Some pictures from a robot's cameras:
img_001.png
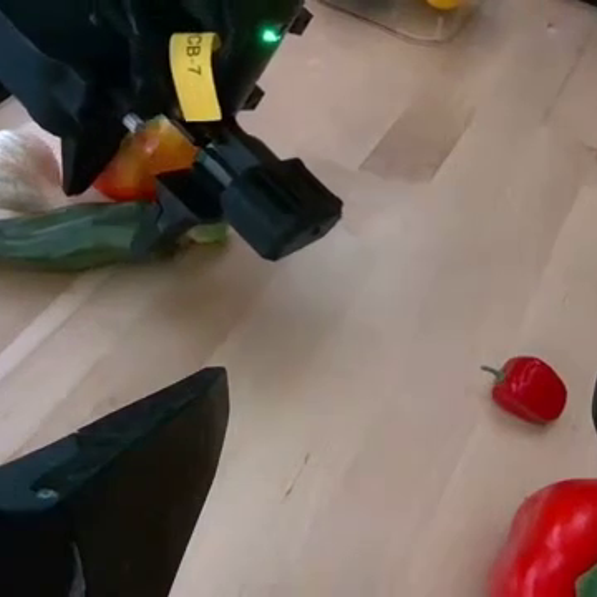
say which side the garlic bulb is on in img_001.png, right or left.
left
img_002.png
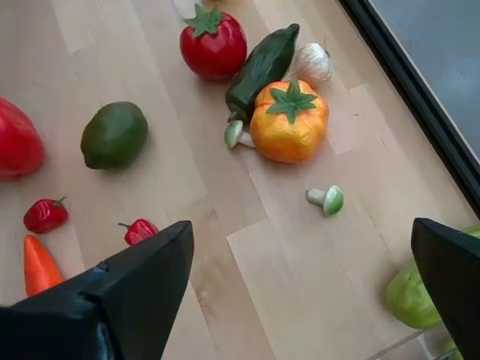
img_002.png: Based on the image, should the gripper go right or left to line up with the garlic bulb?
right
